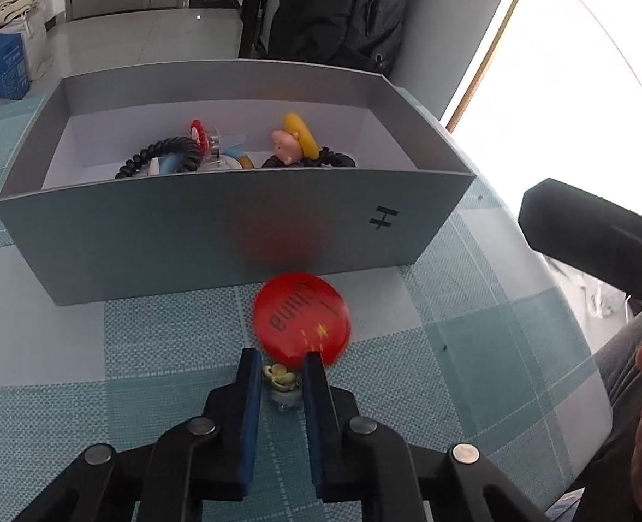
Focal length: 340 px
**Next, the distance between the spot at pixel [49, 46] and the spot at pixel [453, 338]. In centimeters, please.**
213.2 centimeters

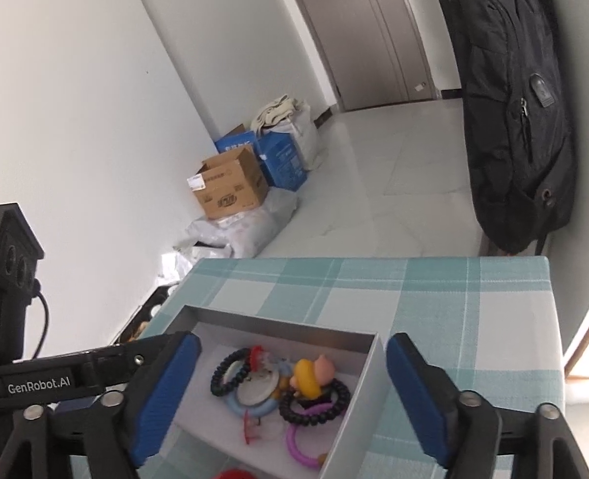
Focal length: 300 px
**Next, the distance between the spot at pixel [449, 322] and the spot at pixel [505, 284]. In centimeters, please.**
6.4 centimeters

